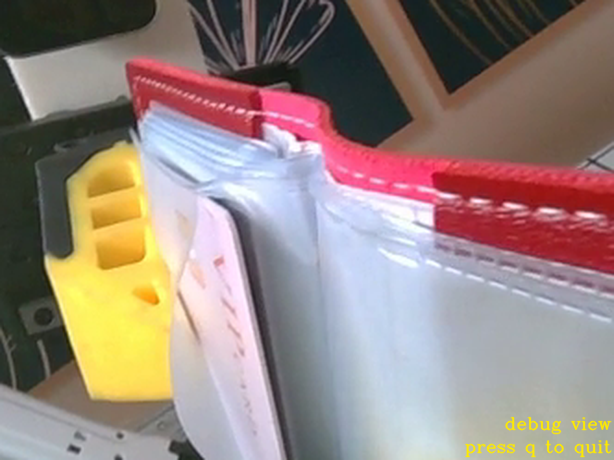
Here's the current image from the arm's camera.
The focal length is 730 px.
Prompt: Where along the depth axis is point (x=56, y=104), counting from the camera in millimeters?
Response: 197 millimeters.

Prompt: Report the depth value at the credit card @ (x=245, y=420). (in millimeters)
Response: 102 millimeters.

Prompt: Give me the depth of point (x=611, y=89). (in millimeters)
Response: 810 millimeters.

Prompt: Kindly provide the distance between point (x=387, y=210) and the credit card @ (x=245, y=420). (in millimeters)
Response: 45 millimeters.

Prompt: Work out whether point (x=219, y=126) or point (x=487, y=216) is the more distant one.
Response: Point (x=219, y=126).

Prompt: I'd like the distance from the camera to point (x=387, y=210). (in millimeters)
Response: 72 millimeters.

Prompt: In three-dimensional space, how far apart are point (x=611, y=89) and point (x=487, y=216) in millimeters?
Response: 822 millimeters.

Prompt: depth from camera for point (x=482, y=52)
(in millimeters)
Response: 760 millimeters.

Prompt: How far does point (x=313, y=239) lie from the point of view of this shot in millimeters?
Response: 85 millimeters.

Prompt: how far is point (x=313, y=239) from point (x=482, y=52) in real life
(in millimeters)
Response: 720 millimeters.

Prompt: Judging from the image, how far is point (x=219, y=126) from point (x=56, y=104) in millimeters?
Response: 107 millimeters.

